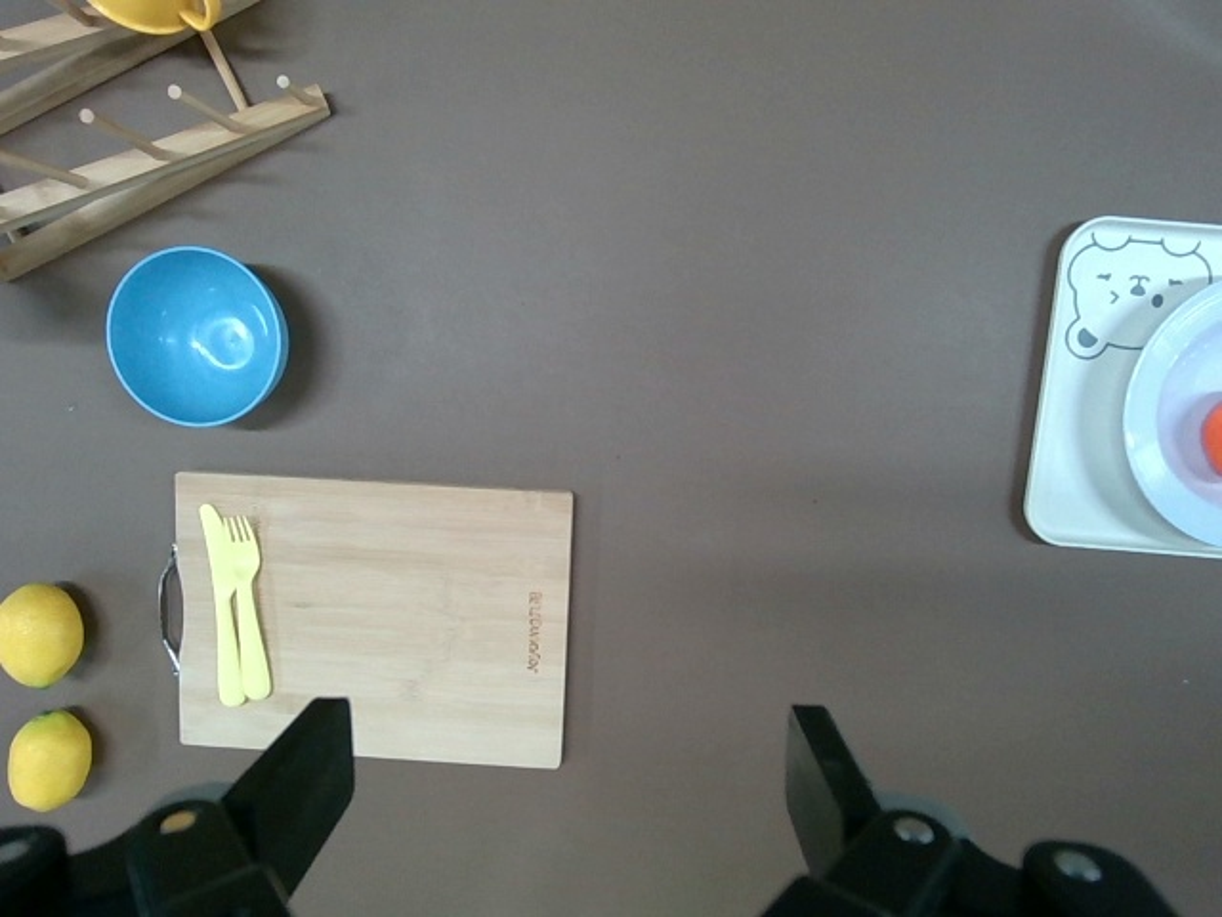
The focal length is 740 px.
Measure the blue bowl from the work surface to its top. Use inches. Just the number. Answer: 2.0
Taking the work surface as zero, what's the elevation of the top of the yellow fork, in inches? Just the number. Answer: 0.8
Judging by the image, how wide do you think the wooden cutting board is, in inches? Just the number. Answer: 12.7
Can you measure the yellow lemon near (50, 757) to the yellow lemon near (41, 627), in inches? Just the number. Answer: 4.4
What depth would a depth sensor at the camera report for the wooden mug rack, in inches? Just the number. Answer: 21.9
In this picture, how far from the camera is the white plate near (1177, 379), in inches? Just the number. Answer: 23.5
